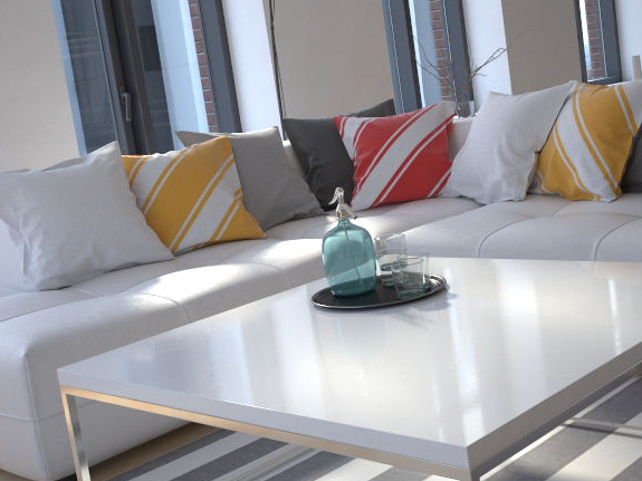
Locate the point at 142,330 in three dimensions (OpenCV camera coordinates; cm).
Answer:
(-49, 25, 274)

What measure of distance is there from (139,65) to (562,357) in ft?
13.3

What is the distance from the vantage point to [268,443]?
274cm

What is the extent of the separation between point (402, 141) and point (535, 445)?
6.23 feet

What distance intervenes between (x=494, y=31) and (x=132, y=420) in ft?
17.0

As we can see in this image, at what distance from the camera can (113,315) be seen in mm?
2750

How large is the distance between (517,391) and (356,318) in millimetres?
672

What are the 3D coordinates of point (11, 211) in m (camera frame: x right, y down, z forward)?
(-1.04, -0.10, 3.37)

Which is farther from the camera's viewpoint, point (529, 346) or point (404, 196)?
point (404, 196)

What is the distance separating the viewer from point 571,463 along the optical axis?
2.30 m

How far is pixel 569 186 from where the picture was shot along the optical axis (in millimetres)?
3523

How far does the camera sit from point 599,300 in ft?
6.65

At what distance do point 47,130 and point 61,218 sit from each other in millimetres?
1361

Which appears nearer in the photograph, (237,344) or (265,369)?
(265,369)

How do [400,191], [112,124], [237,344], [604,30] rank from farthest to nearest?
[604,30]
[112,124]
[400,191]
[237,344]

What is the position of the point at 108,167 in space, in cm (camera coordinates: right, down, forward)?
(-75, -26, 352)

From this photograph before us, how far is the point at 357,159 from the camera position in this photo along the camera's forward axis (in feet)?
13.6

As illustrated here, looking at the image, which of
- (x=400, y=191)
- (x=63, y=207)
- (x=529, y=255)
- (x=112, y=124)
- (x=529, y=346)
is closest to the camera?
(x=529, y=346)

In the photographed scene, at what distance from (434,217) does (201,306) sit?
1.16 meters

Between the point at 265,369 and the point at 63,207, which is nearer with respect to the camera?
the point at 265,369

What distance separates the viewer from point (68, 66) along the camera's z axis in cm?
516

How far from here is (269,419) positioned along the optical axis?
5.43 feet

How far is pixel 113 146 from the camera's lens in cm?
365
